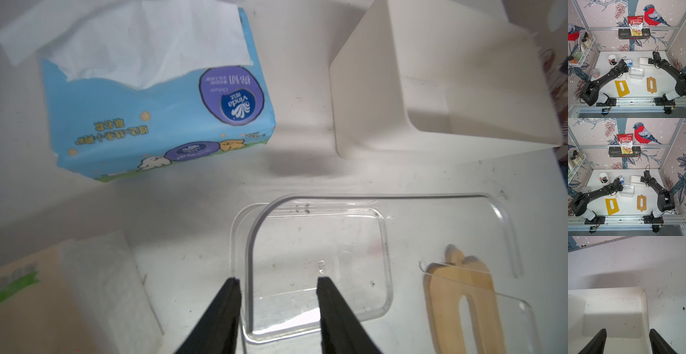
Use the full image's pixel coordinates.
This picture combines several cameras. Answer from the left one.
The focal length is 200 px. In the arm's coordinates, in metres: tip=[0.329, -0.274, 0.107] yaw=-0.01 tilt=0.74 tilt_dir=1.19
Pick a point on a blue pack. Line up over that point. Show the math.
Blue pack: pixel (160, 123)
Where the gripper would land: (248, 254)
Offset right in the image: about -0.067 m
Offset up in the image: about 0.085 m
Image right, in the arm's axes = (cos(yaw), sin(yaw)) = (cos(-0.01), sin(-0.01)) = (1.000, -0.010)
Image up, in the arm's axes = (-sin(yaw), cos(yaw)) = (0.010, 1.000)
Move = offset right * image right + offset up * image up = -0.067 * (1.000, -0.010) + 0.085 * (0.010, 1.000) = (-0.066, 0.086) m
Goal = tip + move = (0.329, -0.274) + (-0.066, 0.086) = (0.263, -0.188) m
Distance to move = sqrt((-0.066)^2 + 0.086^2) = 0.108 m
Lined up already (within 0.02 m)? 0.108 >= 0.02, so no
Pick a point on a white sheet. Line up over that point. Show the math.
White sheet: pixel (138, 40)
Where the gripper would land: (248, 254)
Offset right in the image: about -0.083 m
Offset up in the image: about 0.133 m
Image right, in the arm's axes = (cos(yaw), sin(yaw)) = (cos(-0.01), sin(-0.01)) = (1.000, -0.010)
Image up, in the arm's axes = (-sin(yaw), cos(yaw)) = (0.010, 1.000)
Move = offset right * image right + offset up * image up = -0.083 * (1.000, -0.010) + 0.133 * (0.010, 1.000) = (-0.082, 0.134) m
Goal = tip + move = (0.329, -0.274) + (-0.082, 0.134) = (0.247, -0.140) m
Distance to move = sqrt((-0.082)^2 + 0.134^2) = 0.157 m
Lined up already (within 0.02 m)? 0.157 >= 0.02, so no
